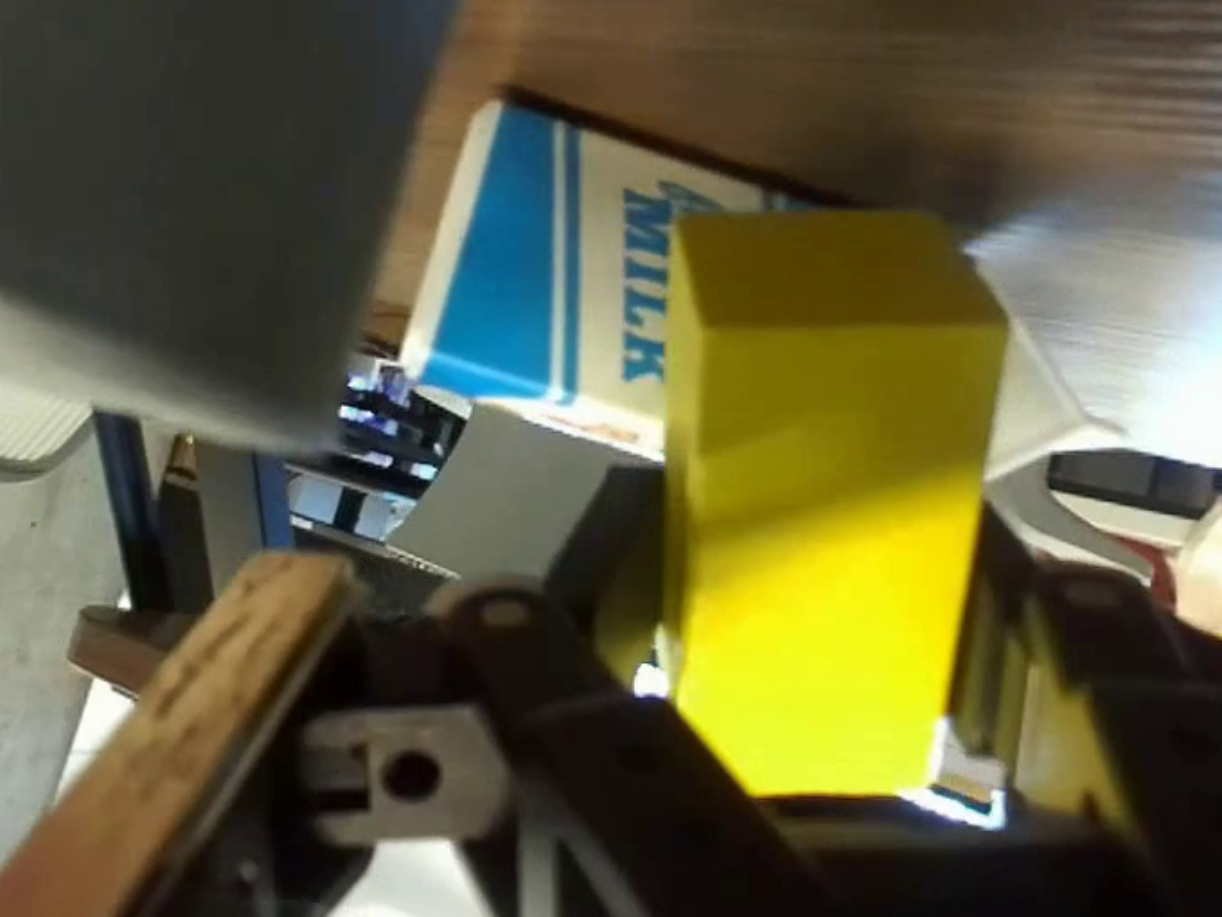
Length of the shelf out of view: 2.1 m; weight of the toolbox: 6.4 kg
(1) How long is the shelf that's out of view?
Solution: 2.1 m
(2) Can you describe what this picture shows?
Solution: A close-up from a gripper's camera shows a yellow rectangular block between dark jaws, with a blue and white milk carton and a wooden surface behind it.
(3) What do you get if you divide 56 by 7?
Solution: Dividing 56 by 7 gives 8.
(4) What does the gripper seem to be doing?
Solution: Gripping or moving a block
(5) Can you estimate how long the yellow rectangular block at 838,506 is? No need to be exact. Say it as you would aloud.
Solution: Three inches
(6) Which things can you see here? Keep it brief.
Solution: Yellow block, milk carton, dark gripper, wooden surface, grey object
